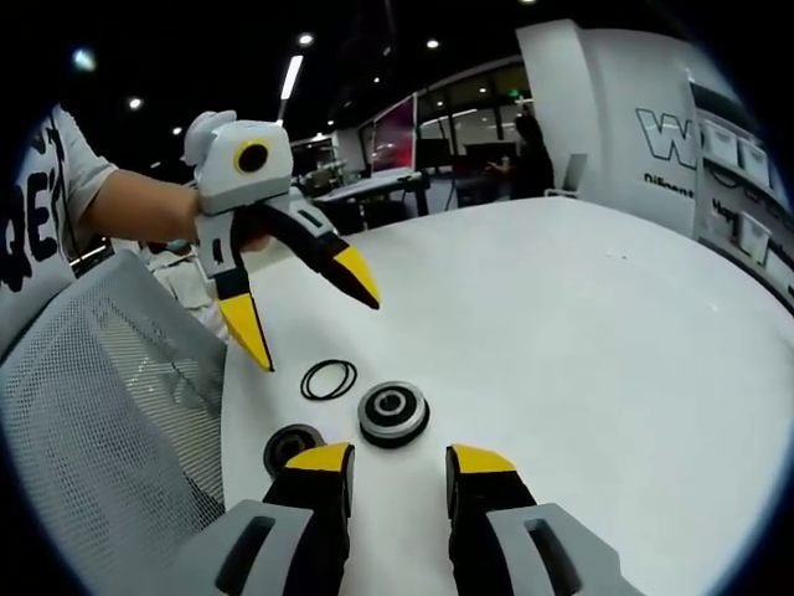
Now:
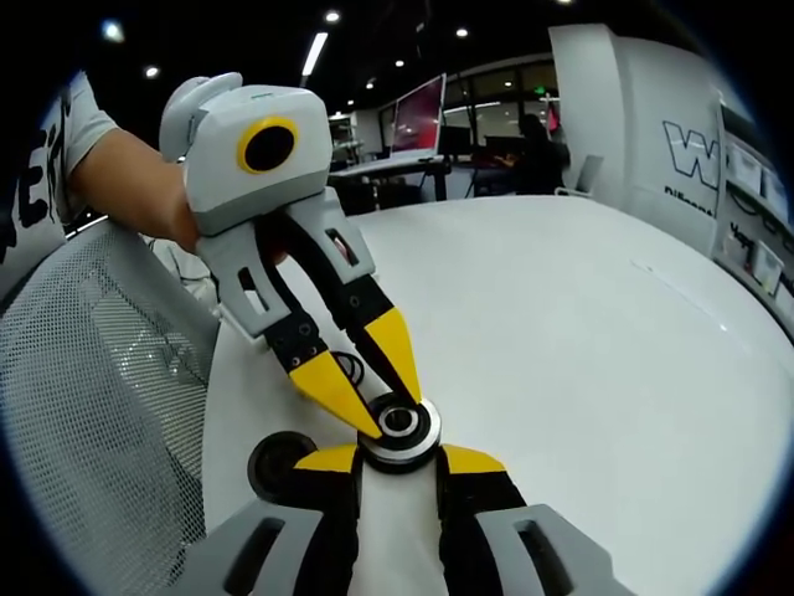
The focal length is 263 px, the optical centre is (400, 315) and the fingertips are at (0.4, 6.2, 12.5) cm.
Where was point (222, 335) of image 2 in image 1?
[230, 354]
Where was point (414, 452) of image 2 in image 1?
[404, 426]
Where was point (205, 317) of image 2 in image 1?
[212, 340]
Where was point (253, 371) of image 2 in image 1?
[262, 383]
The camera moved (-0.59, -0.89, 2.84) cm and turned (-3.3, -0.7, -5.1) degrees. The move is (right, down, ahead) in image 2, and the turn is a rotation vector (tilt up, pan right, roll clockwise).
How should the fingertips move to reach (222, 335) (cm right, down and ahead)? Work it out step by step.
In image 1: (230, 354)
Lens distortion: too large to triangulate
Depth by eye ≈ 22.2 cm
Right of the camera ≈ -17.9 cm
Down from the camera ≈ 2.1 cm
From the fingertips = (right, down, depth) - fingertips = (-17.9, 2.1, 22.2) - (0.4, 6.2, 12.5) = (-18.3, -4.1, 9.7) cm
Between the fingers? no
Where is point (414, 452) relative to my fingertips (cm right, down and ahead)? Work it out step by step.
In image 1: (404, 426)
Lens distortion: too large to triangulate
Depth by eye ≈ 11.0 cm
Right of the camera ≈ 0.7 cm
Down from the camera ≈ 6.3 cm
From the fingertips = (right, down, depth) - fingertips = (0.7, 6.3, 11.0) - (0.4, 6.2, 12.5) = (0.3, 0.1, -1.5) cm
Between the fingers? yes
